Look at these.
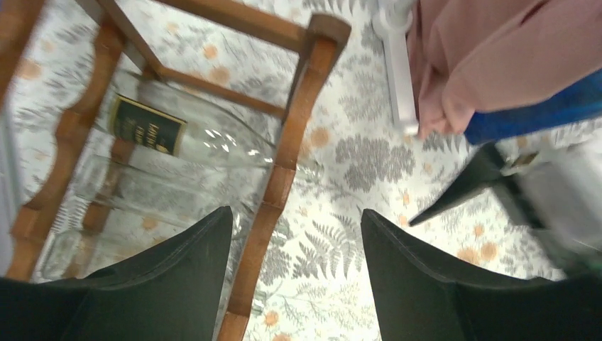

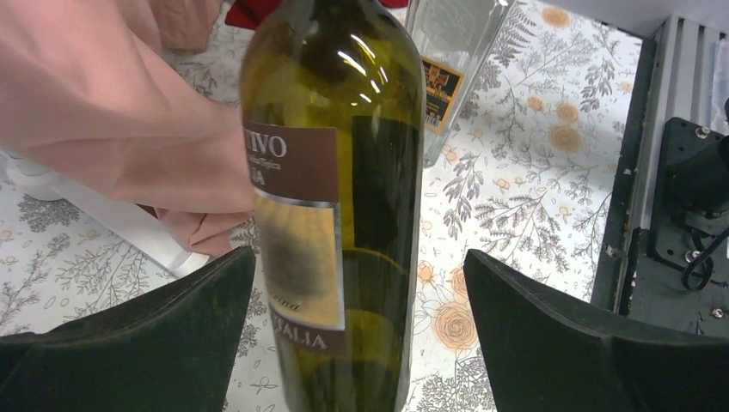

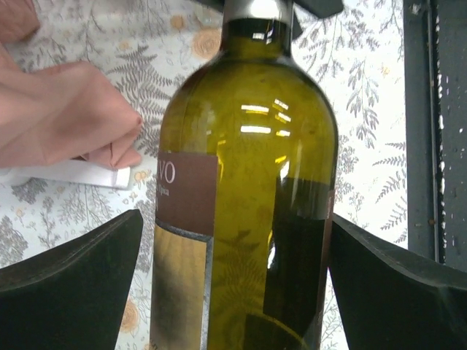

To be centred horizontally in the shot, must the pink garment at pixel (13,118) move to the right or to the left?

right

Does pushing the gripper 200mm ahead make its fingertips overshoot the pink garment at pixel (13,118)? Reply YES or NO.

YES

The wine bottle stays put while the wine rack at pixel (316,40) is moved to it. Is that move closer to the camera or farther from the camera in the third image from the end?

farther

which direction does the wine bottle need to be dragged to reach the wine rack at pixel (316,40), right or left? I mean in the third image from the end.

right

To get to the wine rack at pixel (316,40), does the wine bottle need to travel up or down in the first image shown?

up

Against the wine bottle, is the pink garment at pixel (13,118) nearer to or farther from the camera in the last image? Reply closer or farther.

farther

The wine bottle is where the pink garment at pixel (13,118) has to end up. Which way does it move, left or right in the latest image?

right

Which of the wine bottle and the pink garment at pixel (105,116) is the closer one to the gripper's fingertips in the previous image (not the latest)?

the wine bottle

